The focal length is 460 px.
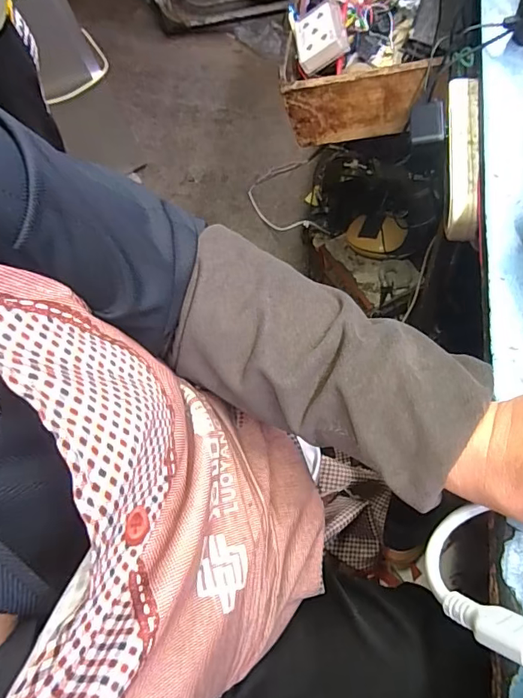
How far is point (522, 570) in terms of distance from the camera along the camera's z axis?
0.250 m

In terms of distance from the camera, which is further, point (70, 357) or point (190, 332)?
point (190, 332)

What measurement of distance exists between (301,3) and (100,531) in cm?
85.9

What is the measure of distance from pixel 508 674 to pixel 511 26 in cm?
53.6

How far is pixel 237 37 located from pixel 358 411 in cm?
187.8

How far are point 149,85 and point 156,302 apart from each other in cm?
172.7

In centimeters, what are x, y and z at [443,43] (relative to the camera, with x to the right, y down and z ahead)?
(24.7, -39.5, 57.8)

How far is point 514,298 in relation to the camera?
1.063ft

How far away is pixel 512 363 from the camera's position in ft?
0.993

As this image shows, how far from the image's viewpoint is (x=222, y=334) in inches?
11.55

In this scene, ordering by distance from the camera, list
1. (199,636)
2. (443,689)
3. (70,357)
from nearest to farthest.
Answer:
(70,357) < (199,636) < (443,689)

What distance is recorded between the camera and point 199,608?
0.857ft

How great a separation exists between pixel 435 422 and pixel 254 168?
1.380 m

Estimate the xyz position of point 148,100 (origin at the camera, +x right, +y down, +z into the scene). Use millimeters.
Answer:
(-342, -850, 1741)

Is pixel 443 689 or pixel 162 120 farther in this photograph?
pixel 162 120

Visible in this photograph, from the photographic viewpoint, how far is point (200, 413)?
30.6 centimetres

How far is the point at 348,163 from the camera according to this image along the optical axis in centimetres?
135.4

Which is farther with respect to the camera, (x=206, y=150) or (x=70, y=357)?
(x=206, y=150)

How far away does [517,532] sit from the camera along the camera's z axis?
0.850 feet

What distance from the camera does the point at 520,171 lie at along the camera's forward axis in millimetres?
371

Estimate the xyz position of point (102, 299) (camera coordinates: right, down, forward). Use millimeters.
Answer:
(-76, -25, 266)

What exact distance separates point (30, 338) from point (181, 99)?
1738 mm

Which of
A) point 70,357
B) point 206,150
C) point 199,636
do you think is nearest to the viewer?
point 70,357
